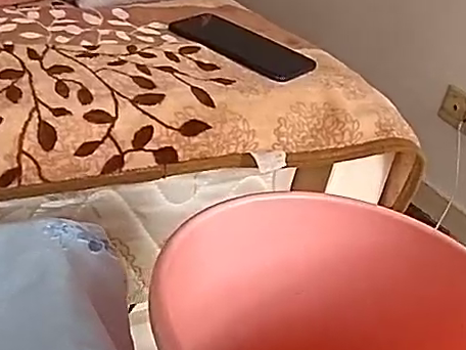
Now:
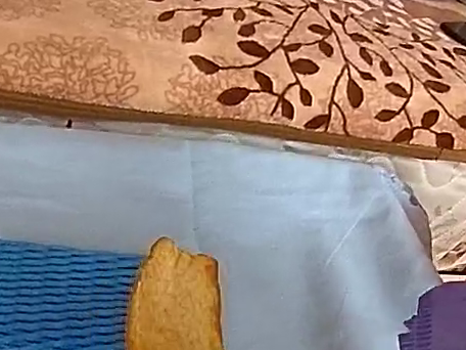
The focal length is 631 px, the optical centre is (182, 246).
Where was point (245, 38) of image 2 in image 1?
out of view
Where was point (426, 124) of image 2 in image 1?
[139, 144]
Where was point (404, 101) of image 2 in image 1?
[108, 127]
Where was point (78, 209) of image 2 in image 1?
out of view
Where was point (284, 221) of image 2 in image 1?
out of view
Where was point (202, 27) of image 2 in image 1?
out of view
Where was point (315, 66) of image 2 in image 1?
out of view
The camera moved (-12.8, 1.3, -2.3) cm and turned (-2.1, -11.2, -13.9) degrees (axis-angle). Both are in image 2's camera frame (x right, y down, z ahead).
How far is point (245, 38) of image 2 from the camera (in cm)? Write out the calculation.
Same point in image 1: out of view, so can't triangulate
Estimated depth ≈ 48.5 cm
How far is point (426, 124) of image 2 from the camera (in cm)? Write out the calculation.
Same point in image 1: (139, 144)
Lens distortion: too large to triangulate
Estimated depth ≈ 51.2 cm
